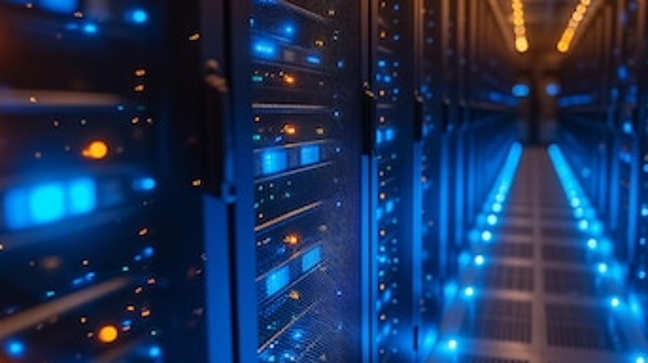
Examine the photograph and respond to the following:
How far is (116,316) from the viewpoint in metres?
0.90

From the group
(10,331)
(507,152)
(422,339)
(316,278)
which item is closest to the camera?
(10,331)

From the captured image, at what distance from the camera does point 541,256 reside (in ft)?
16.4

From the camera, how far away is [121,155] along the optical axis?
90 cm

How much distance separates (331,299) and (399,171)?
0.95m

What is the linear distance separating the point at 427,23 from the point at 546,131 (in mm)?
17556

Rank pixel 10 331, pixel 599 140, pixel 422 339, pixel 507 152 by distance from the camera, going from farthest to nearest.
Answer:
pixel 507 152
pixel 599 140
pixel 422 339
pixel 10 331

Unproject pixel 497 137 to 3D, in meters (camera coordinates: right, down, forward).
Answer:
(2.75, -0.70, 8.92)

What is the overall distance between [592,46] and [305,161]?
7.43 metres

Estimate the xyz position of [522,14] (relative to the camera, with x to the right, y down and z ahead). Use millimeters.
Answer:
(4957, -4162, 14019)

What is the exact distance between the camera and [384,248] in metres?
2.25

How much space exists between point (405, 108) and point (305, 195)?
3.82 ft

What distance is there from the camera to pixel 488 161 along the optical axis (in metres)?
7.34

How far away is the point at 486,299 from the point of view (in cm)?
397

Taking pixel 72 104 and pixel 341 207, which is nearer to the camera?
pixel 72 104

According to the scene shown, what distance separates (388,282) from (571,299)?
2.19m

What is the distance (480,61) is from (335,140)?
495cm

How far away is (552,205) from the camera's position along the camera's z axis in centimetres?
741

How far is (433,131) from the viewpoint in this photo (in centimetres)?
336

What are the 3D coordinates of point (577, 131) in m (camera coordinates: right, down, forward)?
(4.30, -0.85, 9.48)

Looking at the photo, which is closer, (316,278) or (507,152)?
(316,278)

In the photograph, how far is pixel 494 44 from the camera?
814 cm

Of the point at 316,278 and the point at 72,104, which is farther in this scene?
the point at 316,278
